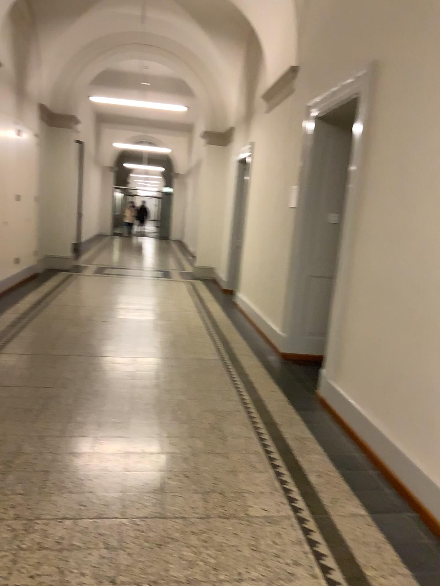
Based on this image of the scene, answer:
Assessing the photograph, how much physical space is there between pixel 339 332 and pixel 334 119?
2.03 metres

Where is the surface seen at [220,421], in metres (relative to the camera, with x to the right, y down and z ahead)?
(0.01, 0.92, 3.30)

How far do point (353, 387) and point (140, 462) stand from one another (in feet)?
5.40

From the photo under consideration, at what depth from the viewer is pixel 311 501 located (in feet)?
8.06

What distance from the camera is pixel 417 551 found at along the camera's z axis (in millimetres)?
2146

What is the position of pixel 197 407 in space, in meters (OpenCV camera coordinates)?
(-0.16, 0.87, 3.49)

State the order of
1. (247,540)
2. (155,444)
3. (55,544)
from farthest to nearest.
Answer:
(155,444), (247,540), (55,544)

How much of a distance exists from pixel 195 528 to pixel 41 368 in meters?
2.35

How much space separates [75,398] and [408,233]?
8.16ft

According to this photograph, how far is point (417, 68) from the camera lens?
9.56ft

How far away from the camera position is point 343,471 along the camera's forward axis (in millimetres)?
2756

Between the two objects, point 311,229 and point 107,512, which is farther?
point 311,229

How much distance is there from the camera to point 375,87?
11.4 feet

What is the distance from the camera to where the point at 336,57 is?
4336mm

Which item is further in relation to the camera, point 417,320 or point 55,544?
point 417,320

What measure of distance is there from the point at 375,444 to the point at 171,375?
1.78 metres

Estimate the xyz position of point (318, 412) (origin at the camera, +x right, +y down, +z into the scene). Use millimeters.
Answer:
(734, 927, 3588)

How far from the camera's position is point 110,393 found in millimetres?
3604

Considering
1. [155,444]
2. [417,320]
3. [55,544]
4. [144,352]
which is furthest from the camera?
[144,352]

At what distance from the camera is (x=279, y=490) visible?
2541 mm

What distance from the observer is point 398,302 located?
2.94 metres

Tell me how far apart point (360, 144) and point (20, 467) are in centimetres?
317
